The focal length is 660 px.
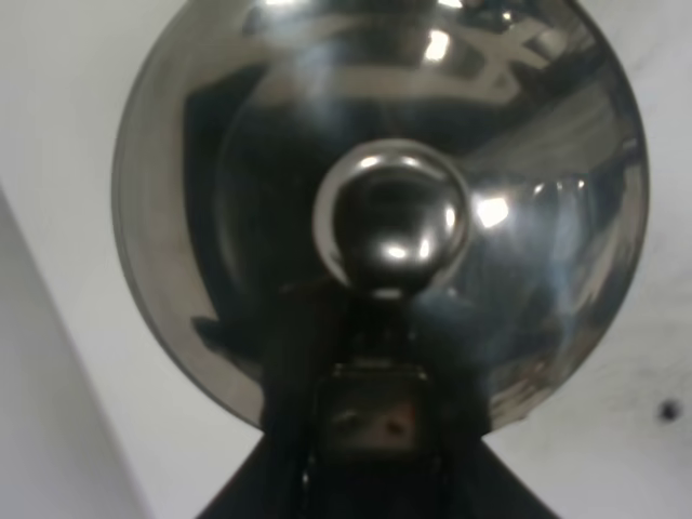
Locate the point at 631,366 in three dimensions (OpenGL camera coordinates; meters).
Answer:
(0.121, -0.047, -0.280)

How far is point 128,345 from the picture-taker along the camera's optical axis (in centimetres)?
48.3

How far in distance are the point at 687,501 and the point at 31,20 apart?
0.428 meters

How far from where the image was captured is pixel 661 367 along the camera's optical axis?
273 mm

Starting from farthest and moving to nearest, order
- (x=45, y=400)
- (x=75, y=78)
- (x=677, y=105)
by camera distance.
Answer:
1. (x=45, y=400)
2. (x=75, y=78)
3. (x=677, y=105)

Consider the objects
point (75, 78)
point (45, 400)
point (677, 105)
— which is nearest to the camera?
point (677, 105)

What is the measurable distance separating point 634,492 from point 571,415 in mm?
44

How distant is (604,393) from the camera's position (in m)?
0.291

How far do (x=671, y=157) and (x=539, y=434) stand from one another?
0.147m

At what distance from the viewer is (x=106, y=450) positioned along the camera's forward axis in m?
0.553

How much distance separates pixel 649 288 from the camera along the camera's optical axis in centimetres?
26.2

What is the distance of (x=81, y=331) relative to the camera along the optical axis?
1.660 ft

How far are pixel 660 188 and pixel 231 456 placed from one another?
1.112 feet

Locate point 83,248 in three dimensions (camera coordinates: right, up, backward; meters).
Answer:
(-0.182, 0.004, -0.461)

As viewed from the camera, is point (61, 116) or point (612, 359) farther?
point (61, 116)

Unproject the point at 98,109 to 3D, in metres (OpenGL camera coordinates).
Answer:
(-0.146, 0.085, -0.393)

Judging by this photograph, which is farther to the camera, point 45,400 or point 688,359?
point 45,400

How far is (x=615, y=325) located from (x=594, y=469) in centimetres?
7.8

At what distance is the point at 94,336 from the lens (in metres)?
0.500

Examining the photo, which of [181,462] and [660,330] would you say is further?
[181,462]

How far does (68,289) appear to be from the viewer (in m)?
0.492

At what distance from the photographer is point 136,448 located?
53.1cm

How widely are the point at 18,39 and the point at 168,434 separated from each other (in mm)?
290
